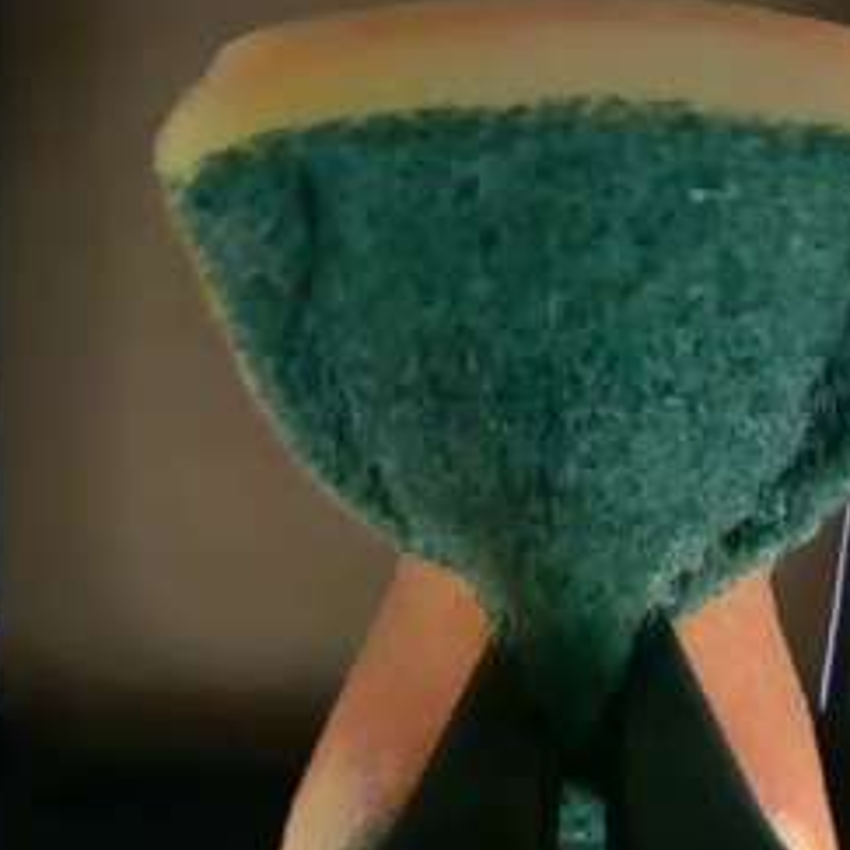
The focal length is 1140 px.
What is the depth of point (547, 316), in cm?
7.4
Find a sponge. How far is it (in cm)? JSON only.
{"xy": [603, 225], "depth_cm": 7.3}
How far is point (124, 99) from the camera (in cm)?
20.9
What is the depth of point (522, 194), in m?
0.07
